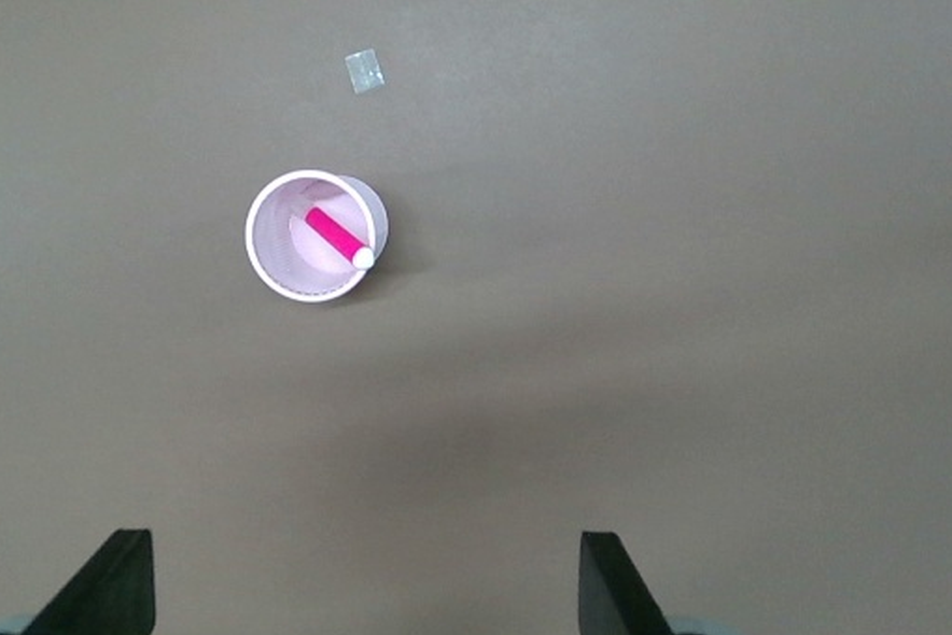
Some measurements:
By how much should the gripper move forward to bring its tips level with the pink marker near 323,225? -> 14.8 in
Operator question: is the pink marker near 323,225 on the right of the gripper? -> No
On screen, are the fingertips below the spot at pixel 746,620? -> No
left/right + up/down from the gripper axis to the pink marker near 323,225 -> 2.2 in to the left and 2.6 in up
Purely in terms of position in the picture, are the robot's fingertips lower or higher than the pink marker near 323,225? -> Lower
